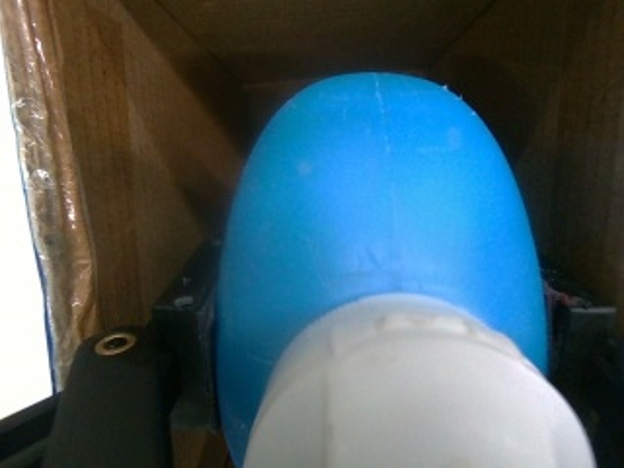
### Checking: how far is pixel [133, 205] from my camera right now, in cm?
7.6 cm.

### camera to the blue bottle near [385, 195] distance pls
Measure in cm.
6.9 cm.

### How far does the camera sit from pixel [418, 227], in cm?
6.8 cm.

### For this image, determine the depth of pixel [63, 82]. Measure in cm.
6.8 cm.

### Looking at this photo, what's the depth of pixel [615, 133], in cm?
7.6 cm.

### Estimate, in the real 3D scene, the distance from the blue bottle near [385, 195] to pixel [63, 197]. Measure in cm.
5.2 cm.

